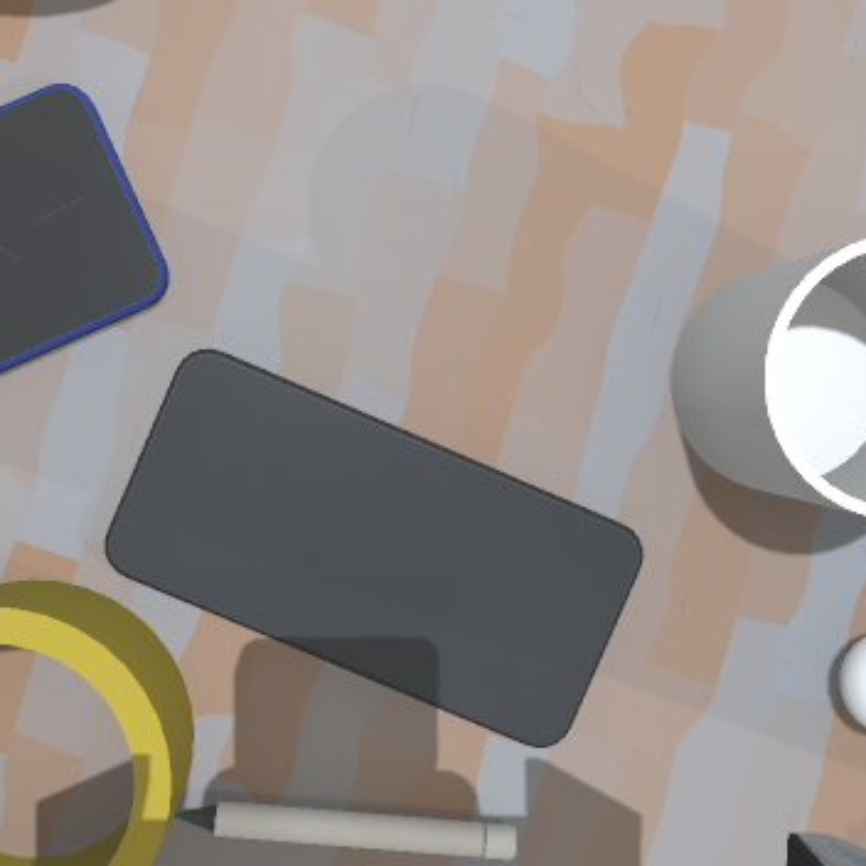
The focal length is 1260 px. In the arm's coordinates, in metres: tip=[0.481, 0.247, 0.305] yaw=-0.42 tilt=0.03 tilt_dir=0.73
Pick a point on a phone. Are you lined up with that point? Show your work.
Phone: at (372, 549)
Spot straight below the gripper: (357, 555)
Offset right in the picture ≈ 0.005 m
Offset up in the picture ≈ 0.001 m
Picture right, in the arm's axes = (cos(yaw), sin(yaw)) = (cos(-0.42), sin(-0.42)) = (0.913, -0.408)
Picture up, in the arm's axes = (-sin(yaw), cos(yaw)) = (0.408, 0.913)
Move = offset right · picture right + offset up · picture up = 0.005 · (0.913, -0.408) + 0.001 · (0.408, 0.913) = (0.005, -0.001) m
New position = tip + move = (0.481, 0.247) + (0.005, -0.001) = (0.486, 0.246) m
Length of the move = √(0.005² + (-0.001)²) = 0.005 m
Lined up (within 0.02 m)? 0.005 < 0.02, so yes
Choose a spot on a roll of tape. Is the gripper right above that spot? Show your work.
Roll of tape: at (52, 623)
Spot straight below the gripper: (357, 555)
Offset right in the picture ≈ -0.080 m
Offset up in the picture ≈ -0.016 m
Picture right, in the arm's axes = (cos(yaw), sin(yaw)) = (cos(-0.42), sin(-0.42)) = (0.913, -0.408)
Picture up, in the arm's axes = (-sin(yaw), cos(yaw)) = (0.408, 0.913)
Move = offset right · picture right + offset up · picture up = -0.080 · (0.913, -0.408) + (-0.016) · (0.408, 0.913) = (-0.080, 0.018) m
New position = tip + move = (0.481, 0.247) + (-0.080, 0.018) = (0.401, 0.265) m
Length of the move = √((-0.080)² + 0.018²) = 0.082 m
Lined up (within 0.02 m)? 0.082 ≥ 0.02, so no
